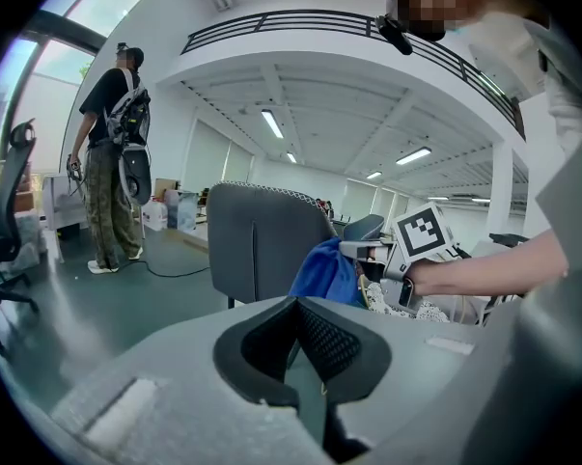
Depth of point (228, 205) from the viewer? 0.320 meters.
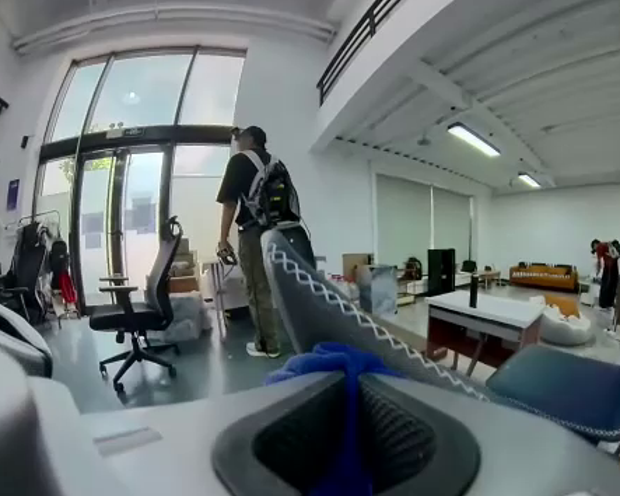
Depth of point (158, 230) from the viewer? 2.914 meters.
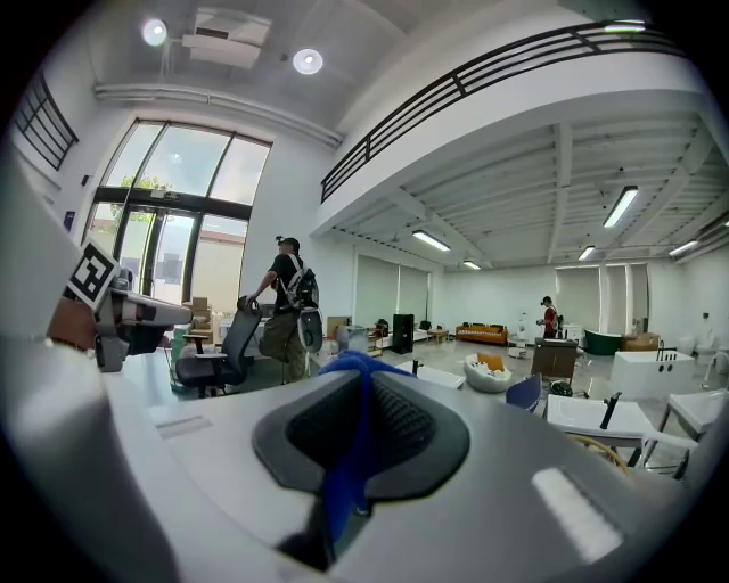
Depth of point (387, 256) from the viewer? 4.676 meters.
